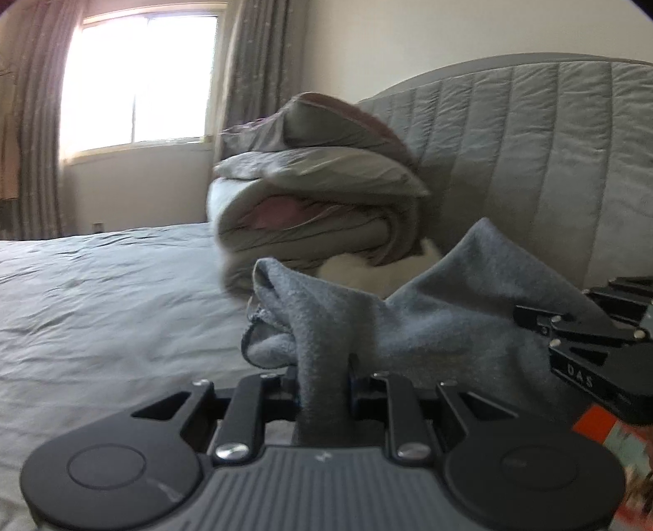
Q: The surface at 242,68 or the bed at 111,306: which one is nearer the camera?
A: bed at 111,306
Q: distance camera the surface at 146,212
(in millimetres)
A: 2164
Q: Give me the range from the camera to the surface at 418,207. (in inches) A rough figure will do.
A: 34
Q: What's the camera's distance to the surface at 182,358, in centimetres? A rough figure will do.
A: 44
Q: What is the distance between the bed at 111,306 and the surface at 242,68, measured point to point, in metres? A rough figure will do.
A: 2.18
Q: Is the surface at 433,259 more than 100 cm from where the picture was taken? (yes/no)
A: no
